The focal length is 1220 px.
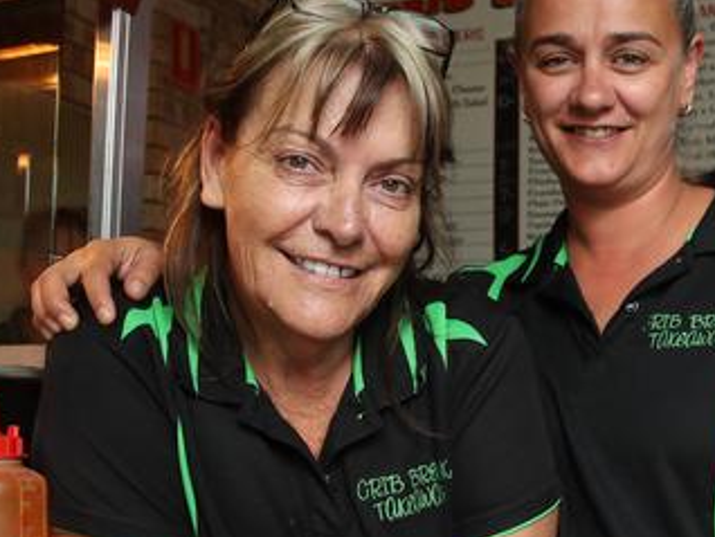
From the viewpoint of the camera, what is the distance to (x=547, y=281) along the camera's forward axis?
1.56 meters

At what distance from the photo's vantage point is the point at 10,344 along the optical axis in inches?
66.8

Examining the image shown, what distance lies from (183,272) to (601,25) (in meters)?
0.61

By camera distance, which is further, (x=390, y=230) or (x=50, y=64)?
(x=50, y=64)

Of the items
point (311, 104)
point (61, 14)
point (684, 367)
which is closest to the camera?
point (311, 104)

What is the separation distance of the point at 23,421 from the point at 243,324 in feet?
0.94

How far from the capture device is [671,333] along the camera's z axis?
144 centimetres

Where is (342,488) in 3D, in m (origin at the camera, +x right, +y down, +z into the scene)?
(-0.01, 0.21, 1.15)

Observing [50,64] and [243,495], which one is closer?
[243,495]

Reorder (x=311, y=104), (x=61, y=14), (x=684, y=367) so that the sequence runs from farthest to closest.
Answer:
(x=61, y=14) → (x=684, y=367) → (x=311, y=104)

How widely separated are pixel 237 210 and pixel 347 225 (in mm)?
124

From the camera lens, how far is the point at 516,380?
1.22 m

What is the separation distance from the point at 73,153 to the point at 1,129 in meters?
0.34

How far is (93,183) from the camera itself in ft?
5.01

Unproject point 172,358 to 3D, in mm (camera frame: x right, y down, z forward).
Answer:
(-182, 88, 1190)

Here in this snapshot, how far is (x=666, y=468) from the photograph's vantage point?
1.38 meters

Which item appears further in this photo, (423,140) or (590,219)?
(590,219)

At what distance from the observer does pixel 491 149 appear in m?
4.25

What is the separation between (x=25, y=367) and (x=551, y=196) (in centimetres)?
305

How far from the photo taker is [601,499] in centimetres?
139

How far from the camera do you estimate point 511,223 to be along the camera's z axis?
13.7 ft

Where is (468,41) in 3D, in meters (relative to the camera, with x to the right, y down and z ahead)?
(0.39, -0.80, 4.37)

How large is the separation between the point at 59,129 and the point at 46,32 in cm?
16
